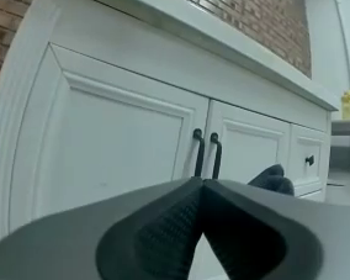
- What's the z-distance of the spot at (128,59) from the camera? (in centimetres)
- 27 cm
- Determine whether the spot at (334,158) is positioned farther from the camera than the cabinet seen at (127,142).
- yes
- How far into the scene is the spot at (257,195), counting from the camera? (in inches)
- 4 in
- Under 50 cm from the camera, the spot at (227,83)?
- yes
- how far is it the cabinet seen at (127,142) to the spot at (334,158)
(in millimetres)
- 1451 mm
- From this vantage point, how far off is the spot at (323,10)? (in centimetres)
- 122 cm
